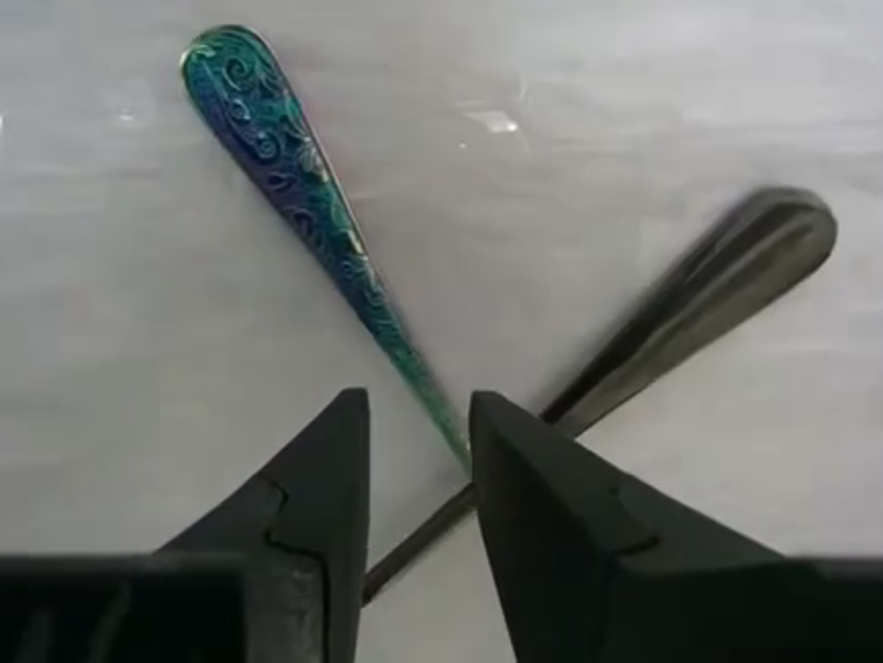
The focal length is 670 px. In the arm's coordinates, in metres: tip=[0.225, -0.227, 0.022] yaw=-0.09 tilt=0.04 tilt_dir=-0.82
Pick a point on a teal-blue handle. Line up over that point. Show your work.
Teal-blue handle: pixel (307, 185)
Spot straight below the gripper: (406, 341)
Error right in the image: about -0.019 m
Error up in the image: about 0.033 m
Image right, in the arm's axes = (cos(yaw), sin(yaw)) = (cos(-0.09), sin(-0.09)) = (0.996, -0.090)
Image up, in the arm's axes = (-sin(yaw), cos(yaw)) = (0.090, 0.996)
Move = error right * image right + error up * image up = -0.019 * (0.996, -0.090) + 0.033 * (0.090, 0.996) = (-0.016, 0.035) m
New position = tip + move = (0.225, -0.227) + (-0.016, 0.035) = (0.209, -0.192) m
Length of the move = sqrt((-0.016)^2 + 0.035^2) = 0.038 m
Lined up already (within 0.02 m)? 0.038 >= 0.02, so no
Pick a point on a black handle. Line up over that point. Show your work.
Black handle: pixel (706, 289)
Spot straight below the gripper: (406, 341)
Error right in the image: about 0.059 m
Error up in the image: about 0.011 m
Image right, in the arm's axes = (cos(yaw), sin(yaw)) = (cos(-0.09), sin(-0.09)) = (0.996, -0.090)
Image up, in the arm's axes = (-sin(yaw), cos(yaw)) = (0.090, 0.996)
Move = error right * image right + error up * image up = 0.059 * (0.996, -0.090) + 0.011 * (0.090, 0.996) = (0.060, 0.006) m
New position = tip + move = (0.225, -0.227) + (0.060, 0.006) = (0.285, -0.221) m
Length of the move = sqrt(0.060^2 + 0.006^2) = 0.060 m
Lined up already (within 0.02 m)? 0.060 >= 0.02, so no
